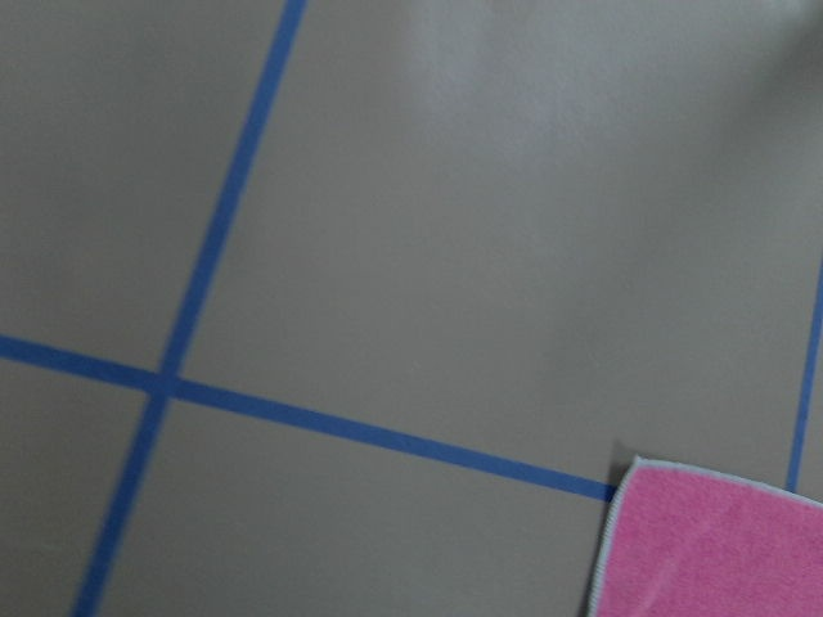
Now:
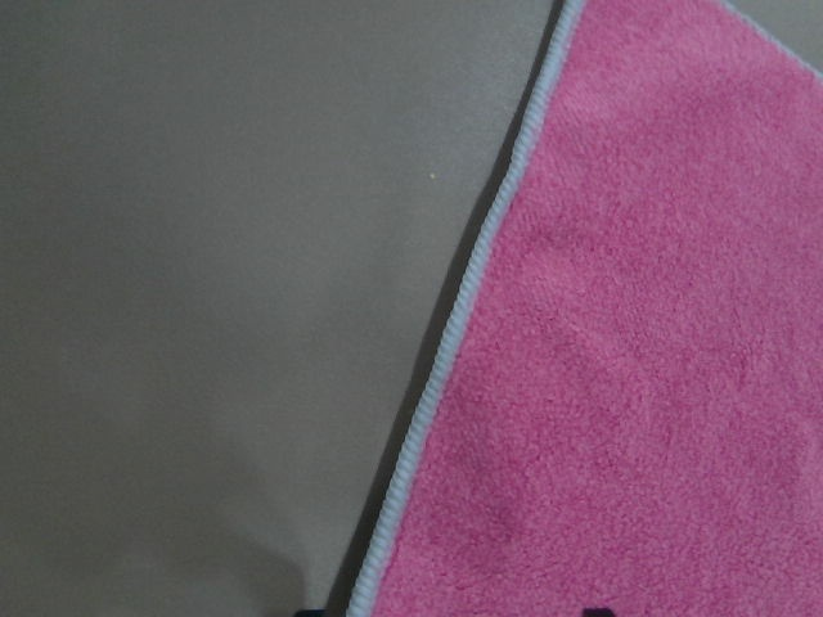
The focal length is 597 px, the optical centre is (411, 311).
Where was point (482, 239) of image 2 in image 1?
out of view
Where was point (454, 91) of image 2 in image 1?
[556, 583]
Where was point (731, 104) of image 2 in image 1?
[700, 529]
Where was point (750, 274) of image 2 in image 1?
out of view
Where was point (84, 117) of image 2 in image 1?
out of view
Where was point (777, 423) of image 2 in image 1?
out of view
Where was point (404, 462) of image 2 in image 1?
out of view
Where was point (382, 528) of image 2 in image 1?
out of view
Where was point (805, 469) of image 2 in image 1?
out of view
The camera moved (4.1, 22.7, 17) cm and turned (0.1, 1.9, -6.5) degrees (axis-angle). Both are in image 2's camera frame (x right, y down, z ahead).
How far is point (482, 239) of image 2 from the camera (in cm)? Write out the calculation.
Same point in image 1: out of view, so can't triangulate
Estimated depth ≈ 17.1 cm
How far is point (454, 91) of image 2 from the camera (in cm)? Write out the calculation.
Same point in image 1: (556, 583)
Lens distortion: small
With the camera's turn undone = (556, 583) rotated by (-0.1, -1.9, 6.5) degrees = (504, 596)
Parallax in y = 596 − 91 = 505 px
Pixels from centre = 596 − 311 = 285 px
Depth = (focal length × move down − pixels from centre × move ahead) ÷ parallax = (597 × 22.7 − 285 × 17) ÷ 505 = (13551.9 − 4845) ÷ 505 = 8706.9 ÷ 505 = 17.2 cm
